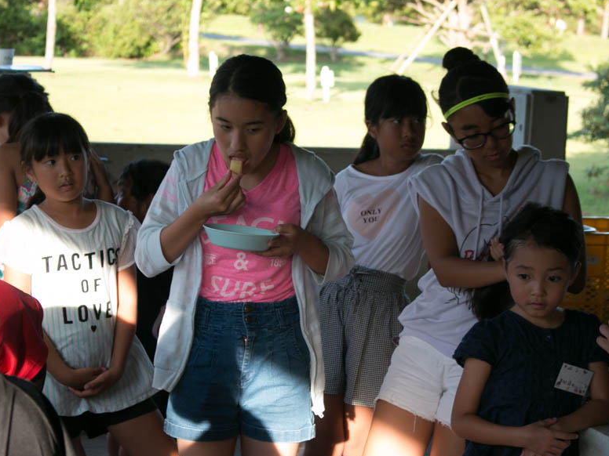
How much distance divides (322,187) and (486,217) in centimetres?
52

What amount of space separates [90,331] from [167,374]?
546 millimetres

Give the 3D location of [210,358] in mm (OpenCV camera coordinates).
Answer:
(-257, 358, 2148)

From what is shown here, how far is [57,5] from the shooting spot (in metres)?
33.4

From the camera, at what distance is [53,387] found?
257 centimetres

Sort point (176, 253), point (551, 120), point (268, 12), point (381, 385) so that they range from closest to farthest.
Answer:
point (176, 253), point (381, 385), point (551, 120), point (268, 12)

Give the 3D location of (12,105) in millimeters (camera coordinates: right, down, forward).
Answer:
(-1261, -531, 3419)

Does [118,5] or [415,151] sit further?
[118,5]

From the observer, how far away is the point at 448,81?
7.89 feet

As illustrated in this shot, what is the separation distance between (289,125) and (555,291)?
2.94 feet

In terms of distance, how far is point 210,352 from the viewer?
2148mm

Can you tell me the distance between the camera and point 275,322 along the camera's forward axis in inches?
85.5

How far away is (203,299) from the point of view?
216cm

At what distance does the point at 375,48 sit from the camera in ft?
126

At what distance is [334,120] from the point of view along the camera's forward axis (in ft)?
66.9

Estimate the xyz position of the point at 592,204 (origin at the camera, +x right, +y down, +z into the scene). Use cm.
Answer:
(445, -36, 1197)

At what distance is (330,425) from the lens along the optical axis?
288 cm

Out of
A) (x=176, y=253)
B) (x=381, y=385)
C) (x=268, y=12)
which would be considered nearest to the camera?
(x=176, y=253)

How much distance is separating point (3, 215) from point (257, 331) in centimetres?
153

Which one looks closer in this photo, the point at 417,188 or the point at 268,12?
the point at 417,188

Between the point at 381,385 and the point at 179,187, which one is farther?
the point at 381,385

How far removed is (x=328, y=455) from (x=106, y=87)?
2256cm

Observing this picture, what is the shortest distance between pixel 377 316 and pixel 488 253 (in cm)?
60
